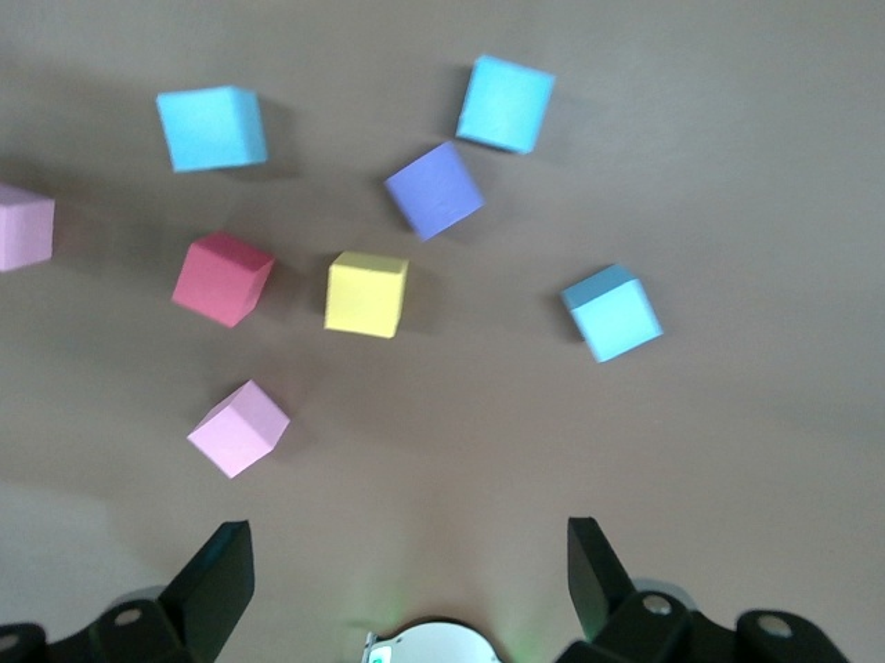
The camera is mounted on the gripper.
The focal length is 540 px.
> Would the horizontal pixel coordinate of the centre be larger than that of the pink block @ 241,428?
yes
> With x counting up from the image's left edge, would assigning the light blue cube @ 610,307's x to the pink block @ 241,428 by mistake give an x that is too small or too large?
too large
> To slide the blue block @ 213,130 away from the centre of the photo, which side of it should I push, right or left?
right
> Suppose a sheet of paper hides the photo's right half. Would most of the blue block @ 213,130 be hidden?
no
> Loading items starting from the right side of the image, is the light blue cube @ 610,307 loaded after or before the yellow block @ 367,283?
before
